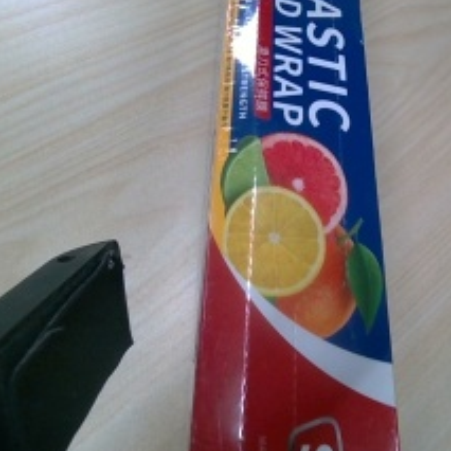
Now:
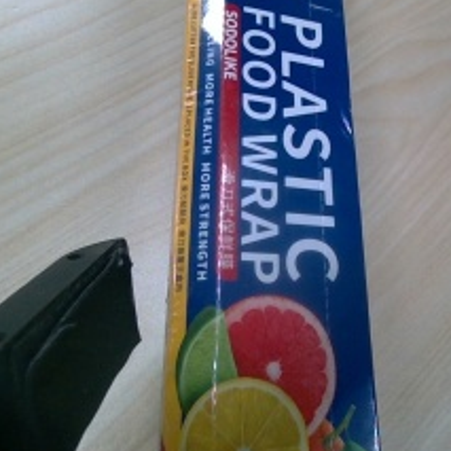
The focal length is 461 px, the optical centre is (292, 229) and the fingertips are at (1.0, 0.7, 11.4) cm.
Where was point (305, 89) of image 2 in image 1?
[325, 1]
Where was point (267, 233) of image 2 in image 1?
[294, 92]
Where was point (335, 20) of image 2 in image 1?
out of view
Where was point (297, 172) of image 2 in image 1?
[318, 55]
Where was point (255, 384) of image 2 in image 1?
[283, 191]
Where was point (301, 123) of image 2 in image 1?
[321, 23]
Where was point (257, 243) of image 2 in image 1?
[286, 97]
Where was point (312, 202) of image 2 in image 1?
[329, 76]
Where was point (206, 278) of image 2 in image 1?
[246, 117]
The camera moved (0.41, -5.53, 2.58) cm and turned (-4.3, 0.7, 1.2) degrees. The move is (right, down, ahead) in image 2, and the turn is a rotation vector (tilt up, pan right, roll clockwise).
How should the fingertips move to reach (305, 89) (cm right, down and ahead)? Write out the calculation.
Same point in image 1: (325, 1)
Lens distortion: small
With the camera's turn undone = (325, 1) rotated by (4.3, -0.7, -1.2) degrees = (315, -44)
Parallax in y = -44 − 89 = -133 px
Pixels from centre = -44 − 229 = -273 px
Depth = (focal length × move down − pixels from centre × move ahead) ÷ parallax = (461 × (-5.53) − (-273) × 2.58) ÷ (-133) = (-2549.33 − (-704.34)) ÷ (-133) = -1844.99 ÷ (-133) = 13.9 cm
Right of the camera = (x − centre x) × depth ÷ focal length = (305 − 292) × 13.9 ÷ 461 = 0.4 cm
Down from the camera = (y − centre y) × depth ÷ focal length = (89 − 229) × 13.9 ÷ 461 = -4.2 cm
From the fingertips = (right, down, depth) − fingertips = (0.4, -4.2, 13.9) − (1.0, 0.7, 11.4) = (-0.6, -4.9, 2.5) cm
If I closed now, would that point be between the fingertips? no
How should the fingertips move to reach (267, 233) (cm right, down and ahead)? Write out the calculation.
Same point in image 1: (294, 92)
Lens distortion: small
With the camera's turn undone = (294, 92) rotated by (4.3, -0.7, -1.2) degrees = (285, 53)
Parallax in y = 53 − 233 = -180 px
Pixels from centre = 53 − 229 = -176 px
Depth = (focal length × move down − pixels from centre × move ahead) ÷ parallax = (461 × (-5.53) − (-176) × 2.58) ÷ (-180) = (-2549.33 − (-454.08)) ÷ (-180) = -2095.25 ÷ (-180) = 11.6 cm
Right of the camera = (x − centre x) × depth ÷ focal length = (267 − 292) × 11.6 ÷ 461 = -0.6 cm
Down from the camera = (y − centre y) × depth ÷ focal length = (233 − 229) × 11.6 ÷ 461 = 0.1 cm
From the fingertips = (right, down, depth) − fingertips = (-0.6, 0.1, 11.6) − (1.0, 0.7, 11.4) = (-1.6, -0.6, 0.2) cm
If I closed now, would that point be between the fingertips? maybe
